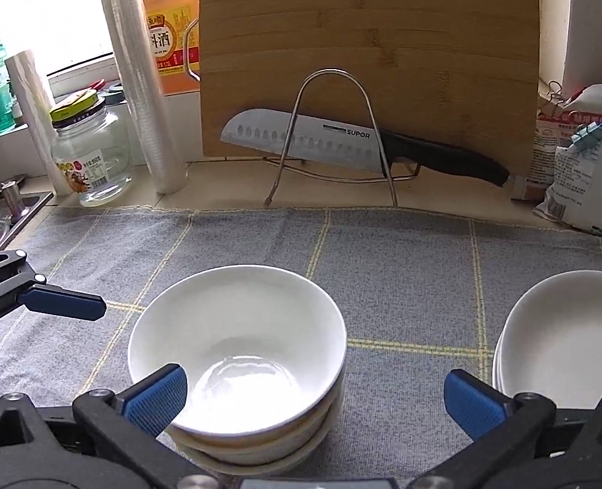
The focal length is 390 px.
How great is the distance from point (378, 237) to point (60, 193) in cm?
51.0

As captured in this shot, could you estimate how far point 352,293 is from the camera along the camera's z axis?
1.077ft

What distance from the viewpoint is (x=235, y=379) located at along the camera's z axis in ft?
0.714

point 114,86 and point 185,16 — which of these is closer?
point 185,16

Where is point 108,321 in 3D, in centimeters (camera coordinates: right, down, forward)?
(-18.1, 6.9, 33.8)

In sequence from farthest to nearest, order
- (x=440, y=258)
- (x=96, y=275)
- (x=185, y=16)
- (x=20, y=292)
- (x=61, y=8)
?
(x=61, y=8)
(x=185, y=16)
(x=96, y=275)
(x=440, y=258)
(x=20, y=292)

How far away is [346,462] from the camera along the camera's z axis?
0.718ft

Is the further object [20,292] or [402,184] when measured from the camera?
[402,184]

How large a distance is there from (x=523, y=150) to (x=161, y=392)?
379mm

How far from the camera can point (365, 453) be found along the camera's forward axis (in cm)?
22.1

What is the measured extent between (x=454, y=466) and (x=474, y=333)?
24.9 cm

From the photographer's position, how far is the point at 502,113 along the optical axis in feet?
1.111

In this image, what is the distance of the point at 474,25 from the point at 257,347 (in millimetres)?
344

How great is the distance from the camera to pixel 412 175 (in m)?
0.381

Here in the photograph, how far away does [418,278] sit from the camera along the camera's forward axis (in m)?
0.332

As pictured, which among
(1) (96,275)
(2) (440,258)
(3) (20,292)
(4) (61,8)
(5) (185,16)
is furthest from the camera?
(4) (61,8)

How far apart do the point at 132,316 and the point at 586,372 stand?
1.240 ft

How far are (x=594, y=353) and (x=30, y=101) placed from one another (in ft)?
2.377

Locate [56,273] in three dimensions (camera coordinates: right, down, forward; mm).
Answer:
(-288, 28, 405)

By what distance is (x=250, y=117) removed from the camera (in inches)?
15.91

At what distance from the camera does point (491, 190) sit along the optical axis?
1.396ft

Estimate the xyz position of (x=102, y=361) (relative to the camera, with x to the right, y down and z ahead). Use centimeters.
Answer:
(-17.2, 9.7, 30.3)

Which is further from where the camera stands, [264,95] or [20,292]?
[264,95]
